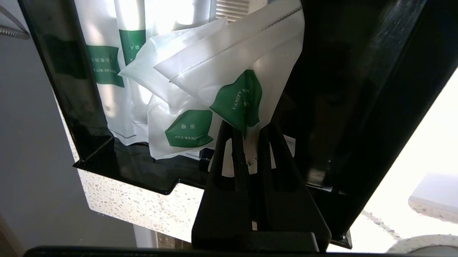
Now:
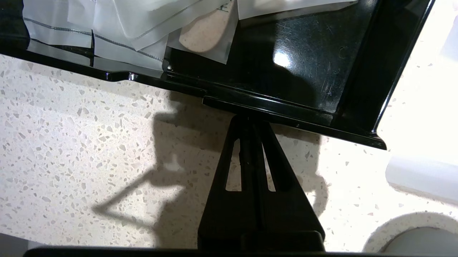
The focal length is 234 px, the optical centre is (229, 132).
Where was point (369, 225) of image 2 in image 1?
[390, 238]
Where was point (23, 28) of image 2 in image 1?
[100, 100]
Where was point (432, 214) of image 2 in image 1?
[456, 237]
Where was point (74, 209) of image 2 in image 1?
[155, 209]
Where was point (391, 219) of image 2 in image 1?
[412, 237]
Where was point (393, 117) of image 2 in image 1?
[417, 160]
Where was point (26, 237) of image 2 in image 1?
[129, 222]
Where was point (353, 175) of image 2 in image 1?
[374, 201]
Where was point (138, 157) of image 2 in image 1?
hidden
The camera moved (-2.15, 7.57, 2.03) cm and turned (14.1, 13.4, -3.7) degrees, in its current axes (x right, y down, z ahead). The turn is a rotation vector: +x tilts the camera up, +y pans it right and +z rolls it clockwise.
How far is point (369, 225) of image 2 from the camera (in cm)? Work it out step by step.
Match in image 1: (390, 238)
Lens distortion: small
Corrected for the turn = (390, 238) rotated by (-14.1, -13.4, 3.7) degrees = (328, 307)
Disparity in y = 307 − 225 = 82 px
Pixels from centre = 307 − 132 = 175 px
Depth = (focal length × move down − pixels from centre × move ahead) ÷ disparity = (234 × 7.57 − 175 × 2.03) ÷ 82 = (1771.38 − 355.25) ÷ 82 = 1416.13 ÷ 82 = 17.3 cm
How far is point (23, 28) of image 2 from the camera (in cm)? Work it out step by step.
Match in image 1: (100, 100)
Lens distortion: small
Corrected for the turn = (100, 100) rotated by (-14.1, -13.4, 3.7) degrees = (19, 146)
Disparity in y = 146 − 28 = 118 px
Pixels from centre = 146 − 132 = 14 px
Depth = (focal length × move down − pixels from centre × move ahead) ÷ disparity = (234 × 7.57 − 14 × 2.03) ÷ 118 = (1771.38 − 28.42) ÷ 118 = 1742.96 ÷ 118 = 14.8 cm
